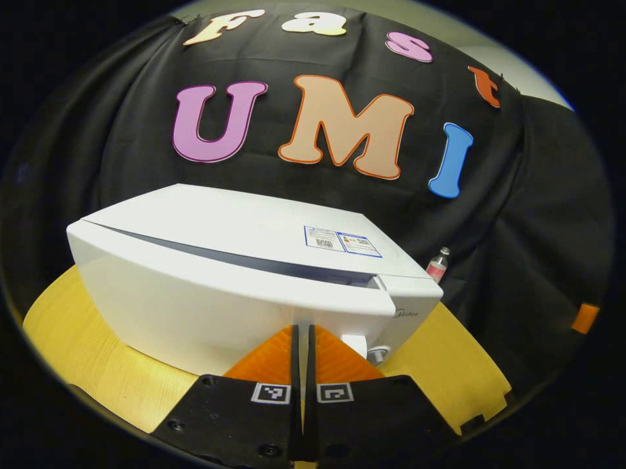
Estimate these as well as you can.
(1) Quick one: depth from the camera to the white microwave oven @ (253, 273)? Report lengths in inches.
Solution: 5.2 in
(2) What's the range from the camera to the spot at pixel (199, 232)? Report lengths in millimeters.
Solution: 171 mm
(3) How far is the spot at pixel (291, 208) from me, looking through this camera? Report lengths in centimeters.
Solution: 31.5 cm
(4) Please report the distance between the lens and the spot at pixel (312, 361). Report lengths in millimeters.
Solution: 92 mm
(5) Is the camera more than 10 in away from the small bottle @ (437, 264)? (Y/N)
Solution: Y
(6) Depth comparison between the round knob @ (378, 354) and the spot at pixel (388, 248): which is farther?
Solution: The spot at pixel (388, 248)
